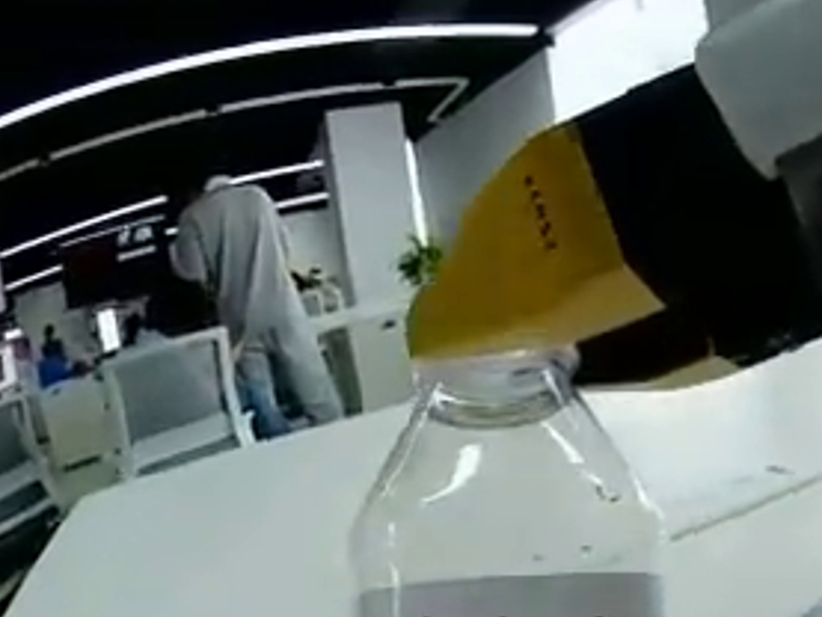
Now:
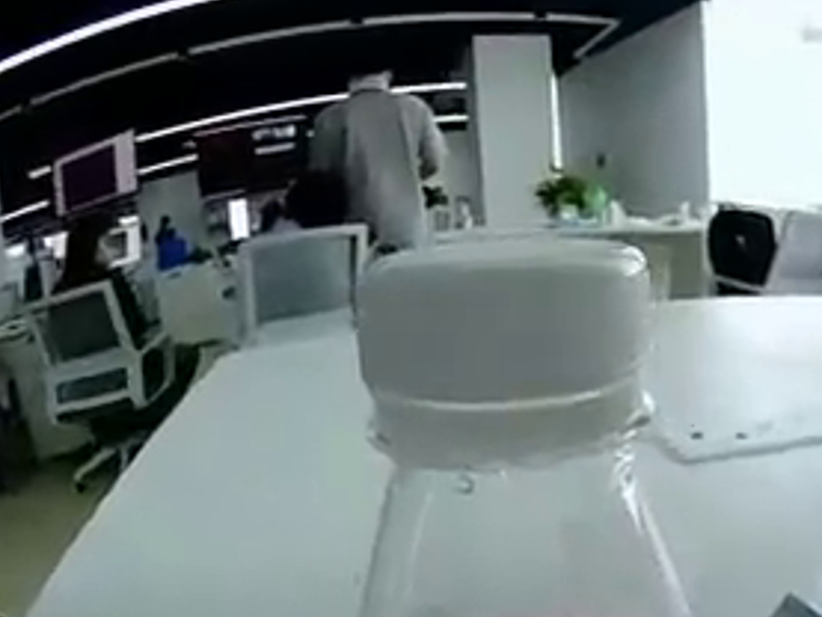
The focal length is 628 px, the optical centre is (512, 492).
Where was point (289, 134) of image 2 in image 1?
[149, 237]
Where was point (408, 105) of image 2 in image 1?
[255, 199]
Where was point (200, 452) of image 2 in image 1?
out of view
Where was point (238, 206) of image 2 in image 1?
[107, 316]
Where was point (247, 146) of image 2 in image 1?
[112, 252]
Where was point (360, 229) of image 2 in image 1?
[220, 333]
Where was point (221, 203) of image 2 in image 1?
[90, 314]
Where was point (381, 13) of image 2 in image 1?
[235, 98]
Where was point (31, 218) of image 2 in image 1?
out of view
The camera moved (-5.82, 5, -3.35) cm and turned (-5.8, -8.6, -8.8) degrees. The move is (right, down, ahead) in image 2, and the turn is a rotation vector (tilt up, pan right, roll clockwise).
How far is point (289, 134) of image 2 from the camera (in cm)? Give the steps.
Same point in image 1: (149, 237)
Lens distortion: too large to triangulate
Estimated depth ≈ 270.7 cm
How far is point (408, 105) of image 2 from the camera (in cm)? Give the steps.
Same point in image 1: (255, 199)
Lens distortion: too large to triangulate
Estimated depth ≈ 217.5 cm
